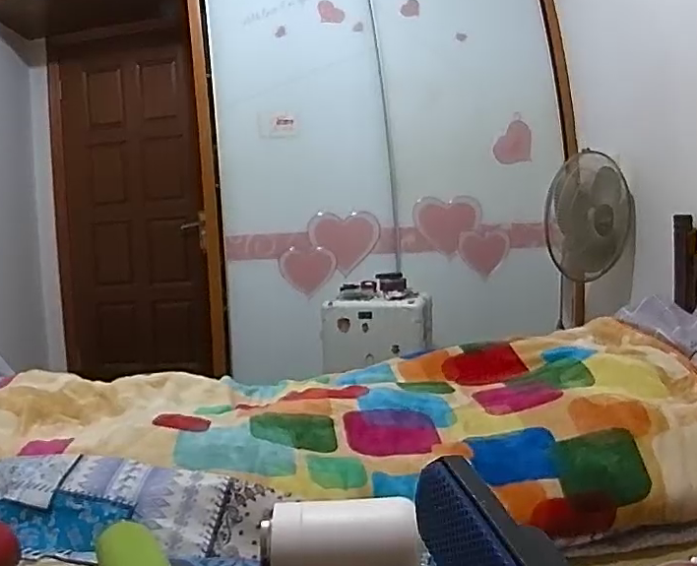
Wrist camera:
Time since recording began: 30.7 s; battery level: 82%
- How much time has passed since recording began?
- 30.7 seconds
- Report the depth value at point (315, 167).
- 7.9 feet
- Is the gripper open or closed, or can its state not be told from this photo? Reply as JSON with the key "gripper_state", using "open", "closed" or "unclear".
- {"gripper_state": "unclear"}
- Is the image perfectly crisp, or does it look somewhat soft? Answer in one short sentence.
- The image looks somewhat soft, with fine details smudged.
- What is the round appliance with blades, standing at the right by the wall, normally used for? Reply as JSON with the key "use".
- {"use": "moving air to cool people or a room"}
- Range to the white bottle at (342, 539)?
- 1.6 feet
